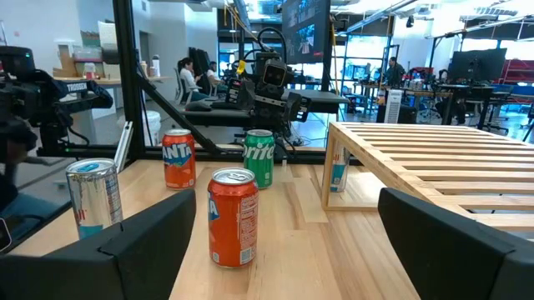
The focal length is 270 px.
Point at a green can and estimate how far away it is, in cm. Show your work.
Location: (259, 152)
Edges: (243, 158), (273, 159)
Span in the image = sqrt((273 - 243)^2 + (159 - 158)^2) = 30 px
Actual span ≈ 6.2 cm
Distance = focal length * actual span / span in the image = 270 * 6.2 / 30 = 55.8 cm
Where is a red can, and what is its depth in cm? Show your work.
Location: (232, 187)
Edges: (233, 168), (233, 267)
Span in the image = 267 - 168 = 99 px
Actual span ≈ 12.7 cm
Distance = focal length * actual span / span in the image = 270 * 12.7 / 99 = 34.6 cm
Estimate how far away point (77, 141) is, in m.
0.821
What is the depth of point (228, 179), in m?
0.331
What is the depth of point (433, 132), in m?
0.426
